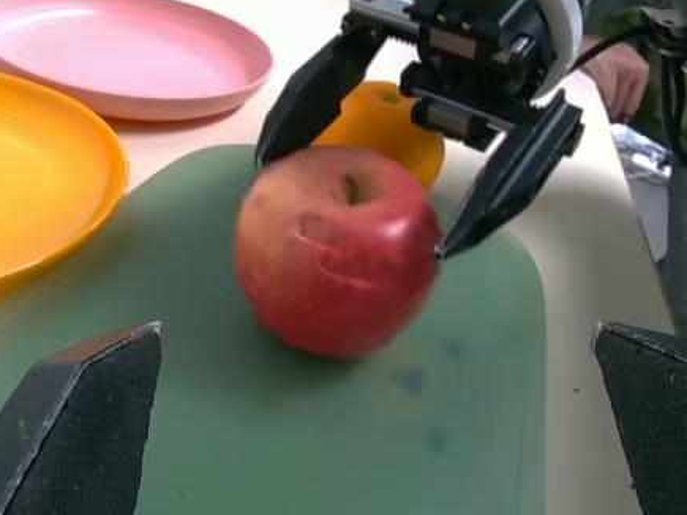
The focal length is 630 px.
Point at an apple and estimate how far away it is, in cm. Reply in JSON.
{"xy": [337, 223], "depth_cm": 20.5}
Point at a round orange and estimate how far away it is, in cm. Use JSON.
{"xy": [375, 122], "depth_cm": 31.1}
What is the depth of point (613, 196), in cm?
43.2
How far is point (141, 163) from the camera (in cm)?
33.9
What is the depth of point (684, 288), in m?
0.81
